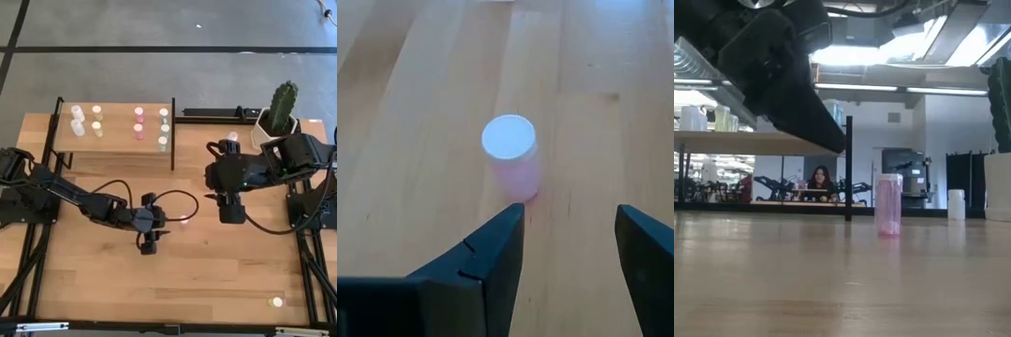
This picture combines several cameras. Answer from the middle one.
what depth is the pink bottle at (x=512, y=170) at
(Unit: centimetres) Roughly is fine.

Its depth is about 16 centimetres.

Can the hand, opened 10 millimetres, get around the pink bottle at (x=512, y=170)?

no

